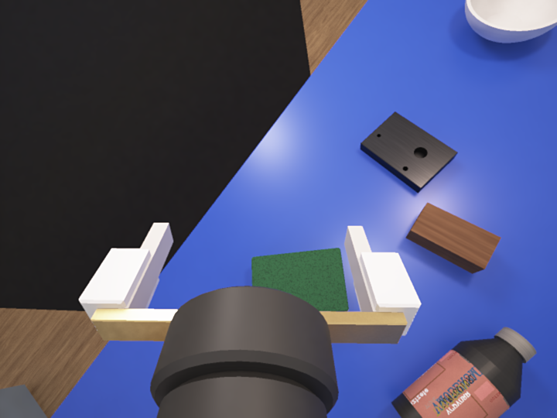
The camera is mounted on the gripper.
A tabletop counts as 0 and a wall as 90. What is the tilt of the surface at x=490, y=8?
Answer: 34°
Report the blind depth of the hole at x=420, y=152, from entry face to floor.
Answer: 12 millimetres
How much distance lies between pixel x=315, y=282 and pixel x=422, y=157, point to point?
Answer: 222 millimetres
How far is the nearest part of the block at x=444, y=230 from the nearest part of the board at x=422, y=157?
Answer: 26 millimetres
